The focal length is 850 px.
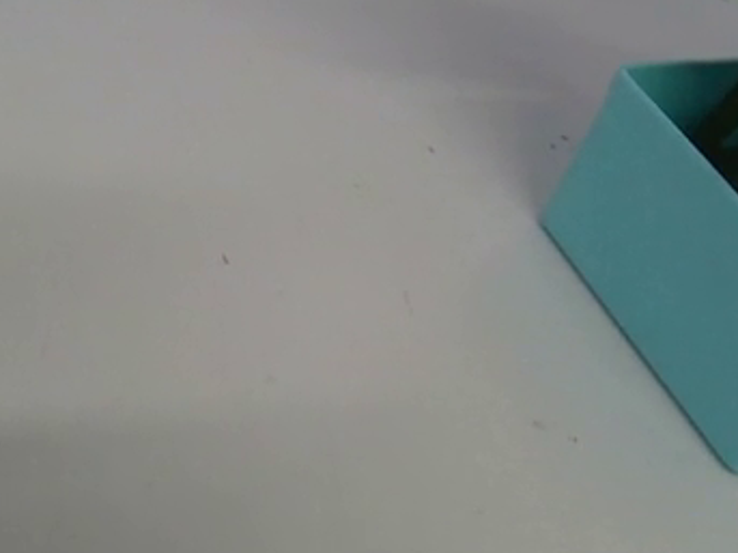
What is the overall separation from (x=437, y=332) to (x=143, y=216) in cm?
10.5

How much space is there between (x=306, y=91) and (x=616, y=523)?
0.202 metres

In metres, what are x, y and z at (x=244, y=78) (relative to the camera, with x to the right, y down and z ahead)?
(-0.050, -0.077, 0.338)

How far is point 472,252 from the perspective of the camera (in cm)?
32.2

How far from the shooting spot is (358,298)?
28.4cm

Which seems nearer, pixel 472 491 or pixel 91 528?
pixel 91 528

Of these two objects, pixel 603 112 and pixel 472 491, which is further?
pixel 603 112

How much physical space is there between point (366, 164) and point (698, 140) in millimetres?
122

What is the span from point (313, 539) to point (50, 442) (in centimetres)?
7.3

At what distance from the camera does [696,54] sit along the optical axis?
1.680ft

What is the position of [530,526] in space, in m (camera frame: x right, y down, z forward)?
(0.048, 0.075, 0.250)

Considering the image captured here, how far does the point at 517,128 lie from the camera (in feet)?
1.278

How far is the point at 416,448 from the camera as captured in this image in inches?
9.94

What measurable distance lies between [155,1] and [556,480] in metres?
0.244

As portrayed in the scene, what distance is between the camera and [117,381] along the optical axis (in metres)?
0.228

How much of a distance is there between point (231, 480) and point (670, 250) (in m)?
0.169

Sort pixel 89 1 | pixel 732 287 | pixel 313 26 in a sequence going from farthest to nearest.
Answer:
pixel 313 26, pixel 89 1, pixel 732 287

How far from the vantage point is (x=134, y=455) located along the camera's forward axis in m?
0.216

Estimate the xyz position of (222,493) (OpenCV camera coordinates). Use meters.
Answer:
(-0.039, 0.058, 0.218)

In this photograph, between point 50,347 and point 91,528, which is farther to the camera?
point 50,347

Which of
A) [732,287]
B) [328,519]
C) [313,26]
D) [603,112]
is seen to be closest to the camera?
[328,519]

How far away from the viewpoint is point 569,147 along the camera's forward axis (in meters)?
0.395

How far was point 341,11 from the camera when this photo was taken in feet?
1.305
